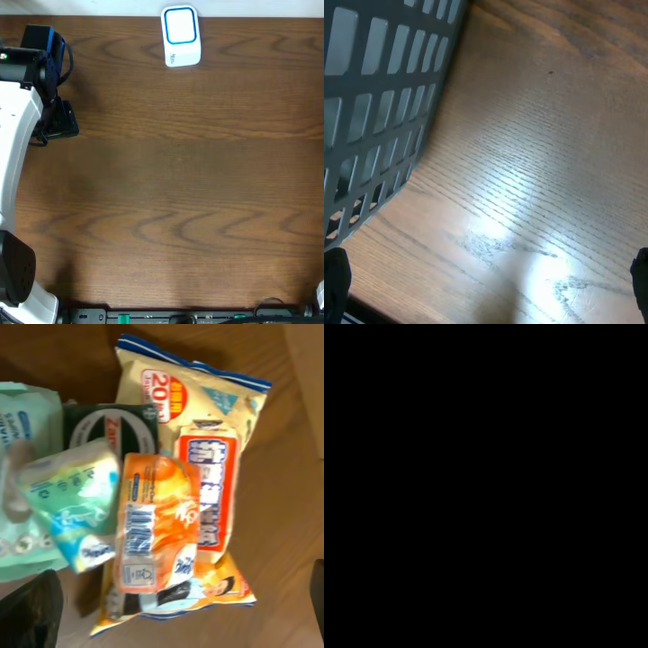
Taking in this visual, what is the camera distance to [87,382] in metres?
0.224

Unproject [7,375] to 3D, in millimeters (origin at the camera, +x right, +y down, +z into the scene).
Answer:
(-101, -73, 196)

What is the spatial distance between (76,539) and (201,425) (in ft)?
0.377

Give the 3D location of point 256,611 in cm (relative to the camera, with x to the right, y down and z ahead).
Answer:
(11.2, 14.8, 33.7)

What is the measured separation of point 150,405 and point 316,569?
0.134m

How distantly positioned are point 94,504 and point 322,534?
0.376m

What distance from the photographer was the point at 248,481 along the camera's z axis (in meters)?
0.324

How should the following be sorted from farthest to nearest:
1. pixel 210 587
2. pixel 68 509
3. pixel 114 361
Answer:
pixel 114 361 > pixel 210 587 > pixel 68 509

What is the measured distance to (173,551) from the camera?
0.165 metres

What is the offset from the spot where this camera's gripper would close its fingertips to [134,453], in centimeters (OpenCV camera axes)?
(-2.0, -5.2, 6.7)

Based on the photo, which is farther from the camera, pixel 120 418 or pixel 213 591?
pixel 213 591

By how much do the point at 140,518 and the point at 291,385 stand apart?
1.022 feet

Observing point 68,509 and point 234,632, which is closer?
point 68,509

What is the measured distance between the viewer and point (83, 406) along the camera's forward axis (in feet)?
0.585

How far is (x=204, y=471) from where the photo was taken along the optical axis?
208mm

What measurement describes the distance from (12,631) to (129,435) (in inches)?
4.79

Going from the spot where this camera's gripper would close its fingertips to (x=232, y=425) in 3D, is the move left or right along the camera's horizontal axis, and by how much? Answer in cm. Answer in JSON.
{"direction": "right", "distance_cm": 4.9}

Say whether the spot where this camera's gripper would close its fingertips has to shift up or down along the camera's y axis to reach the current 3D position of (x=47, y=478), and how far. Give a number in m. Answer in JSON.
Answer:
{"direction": "up", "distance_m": 0.038}

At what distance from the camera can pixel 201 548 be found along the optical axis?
20.2cm

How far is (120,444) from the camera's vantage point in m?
0.171

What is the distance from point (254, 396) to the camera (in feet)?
0.794

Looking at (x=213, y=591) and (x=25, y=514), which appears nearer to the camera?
(x=25, y=514)

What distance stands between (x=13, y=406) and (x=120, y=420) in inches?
2.40

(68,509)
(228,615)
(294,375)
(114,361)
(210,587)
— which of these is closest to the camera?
(68,509)

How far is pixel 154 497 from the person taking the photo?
6.07 inches

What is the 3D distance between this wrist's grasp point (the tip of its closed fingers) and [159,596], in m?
0.103

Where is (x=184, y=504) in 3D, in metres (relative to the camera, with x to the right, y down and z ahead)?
(0.013, 0.010, 0.162)
